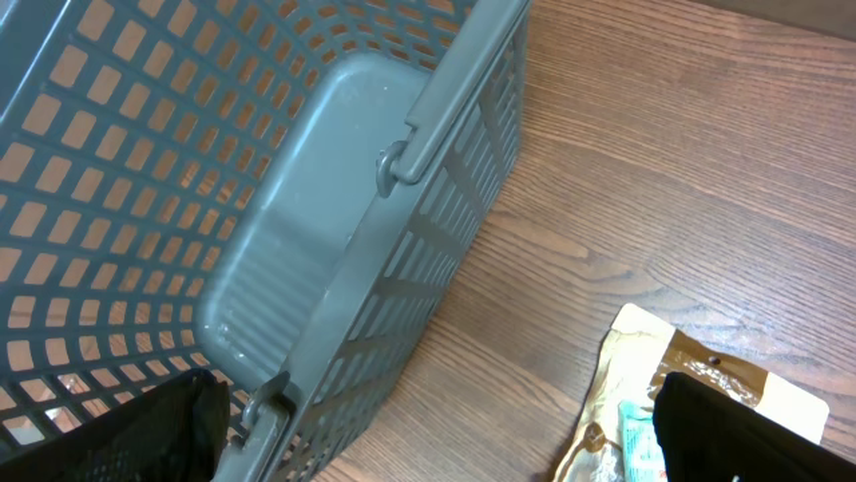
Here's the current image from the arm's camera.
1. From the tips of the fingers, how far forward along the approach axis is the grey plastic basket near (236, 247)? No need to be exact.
roughly 35 cm
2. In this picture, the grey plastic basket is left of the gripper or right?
left
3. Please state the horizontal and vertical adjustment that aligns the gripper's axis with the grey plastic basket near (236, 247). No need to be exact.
21 cm to the left and 14 cm down
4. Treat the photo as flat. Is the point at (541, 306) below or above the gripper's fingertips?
above
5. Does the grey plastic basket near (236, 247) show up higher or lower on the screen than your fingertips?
higher
